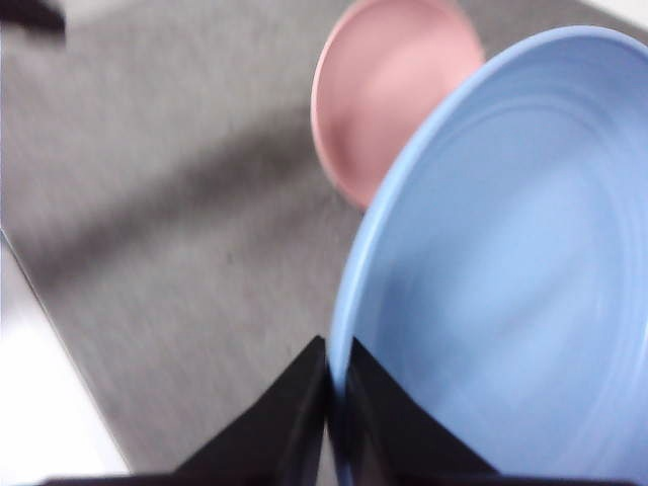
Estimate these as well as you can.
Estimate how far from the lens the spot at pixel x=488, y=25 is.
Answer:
63.2 centimetres
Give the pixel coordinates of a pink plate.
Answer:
x=390, y=91
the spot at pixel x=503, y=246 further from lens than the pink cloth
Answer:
Not found
